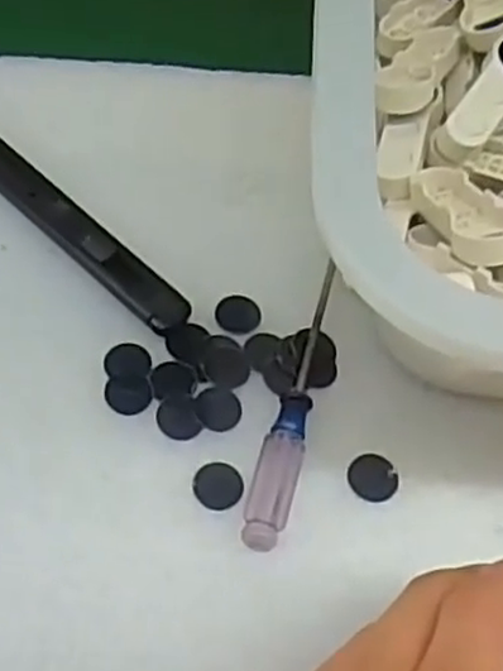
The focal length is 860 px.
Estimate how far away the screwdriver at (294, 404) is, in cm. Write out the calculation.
Edge pixels: (334, 262), (254, 549)
Physical span across the view ≈ 9.4 cm
Span in pixels = √((334 - 254)² + (549 - 262)²) = 298 px
Depth = focal length × physical span / span in pixels = 860 × 9.4 / 298 = 27.1 cm
